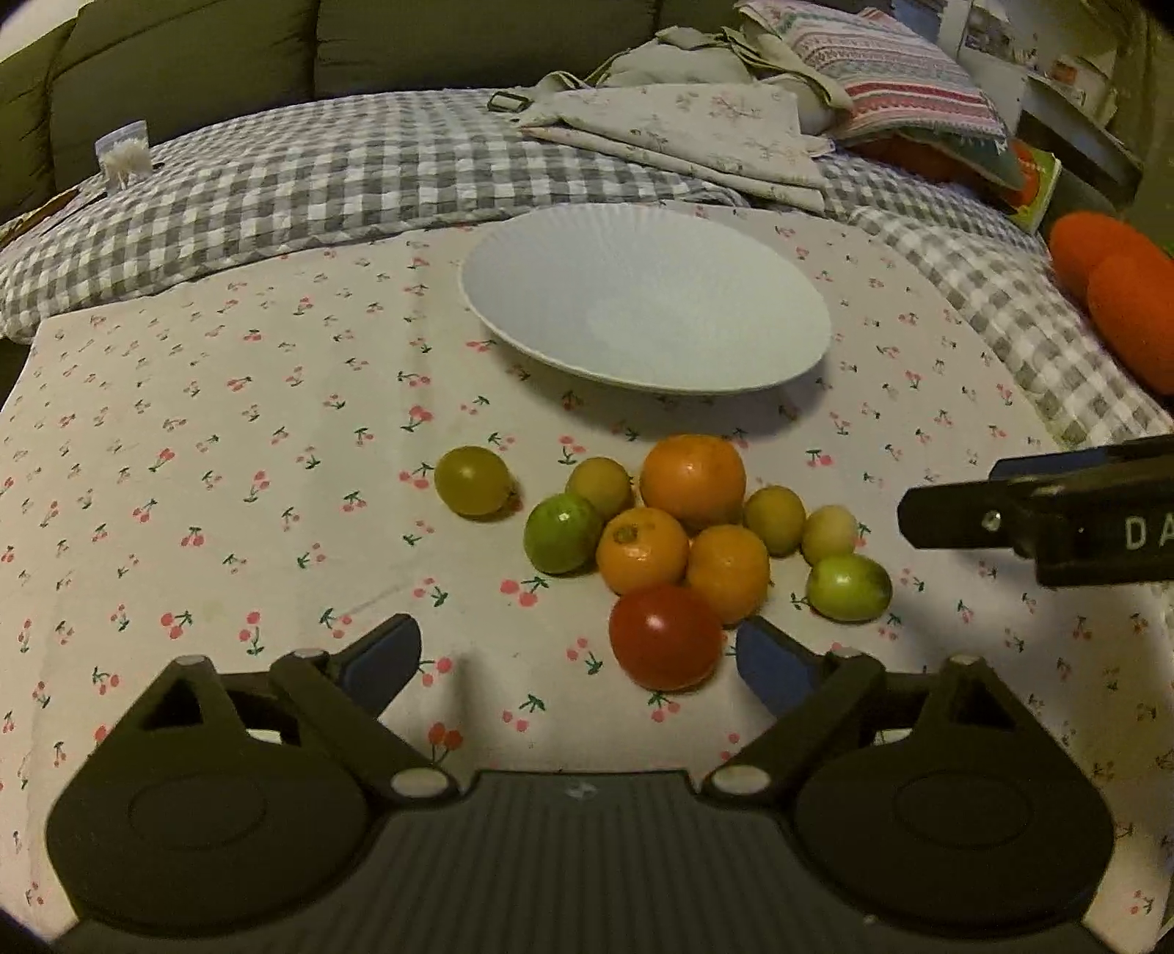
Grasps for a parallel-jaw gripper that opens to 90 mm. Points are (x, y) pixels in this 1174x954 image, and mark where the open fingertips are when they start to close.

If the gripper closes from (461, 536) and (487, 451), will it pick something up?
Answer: Yes

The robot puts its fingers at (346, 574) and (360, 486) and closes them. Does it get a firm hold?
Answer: No

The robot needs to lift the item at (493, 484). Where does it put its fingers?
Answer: [[396, 495], [553, 484]]

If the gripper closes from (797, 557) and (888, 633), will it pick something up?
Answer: No

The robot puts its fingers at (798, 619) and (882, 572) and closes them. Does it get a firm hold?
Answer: Yes

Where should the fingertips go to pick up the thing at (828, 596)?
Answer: [[778, 607], [900, 585]]

